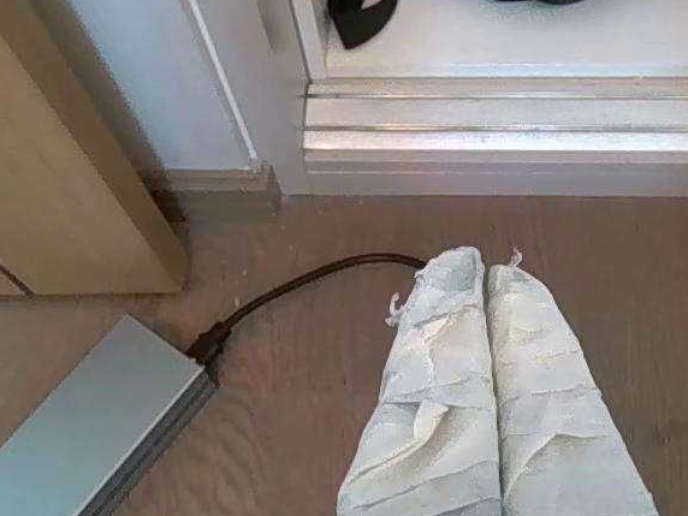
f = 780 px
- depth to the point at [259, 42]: 67.6 centimetres
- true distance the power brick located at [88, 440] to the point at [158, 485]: 7.9 centimetres
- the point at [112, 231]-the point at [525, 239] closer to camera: The point at [112, 231]
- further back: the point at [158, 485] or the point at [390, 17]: The point at [390, 17]
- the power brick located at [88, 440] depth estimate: 71.0 centimetres
